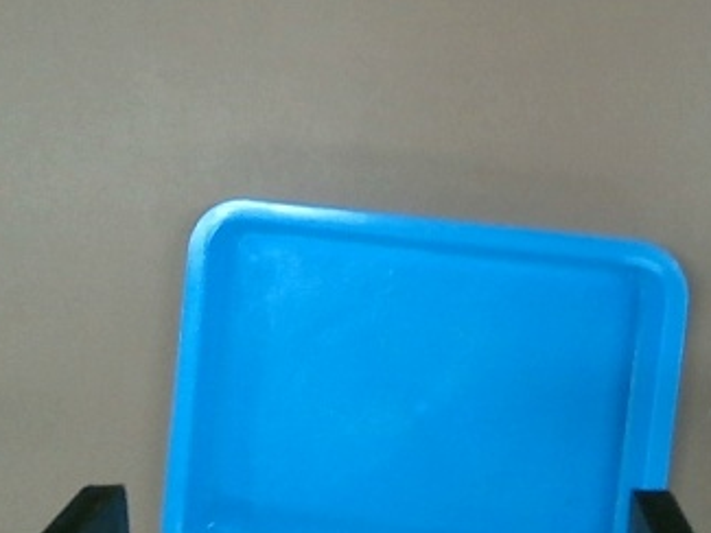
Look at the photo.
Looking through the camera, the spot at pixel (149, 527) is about 0.631 metres away.
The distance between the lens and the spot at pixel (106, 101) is 0.614 metres.
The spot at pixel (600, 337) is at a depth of 0.576 metres.
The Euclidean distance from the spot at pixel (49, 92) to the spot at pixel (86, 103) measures 0.028 metres.
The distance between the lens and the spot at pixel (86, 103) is 0.616 metres.
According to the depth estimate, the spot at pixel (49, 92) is 0.619 metres from the camera.
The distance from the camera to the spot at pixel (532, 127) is 0.574 metres.
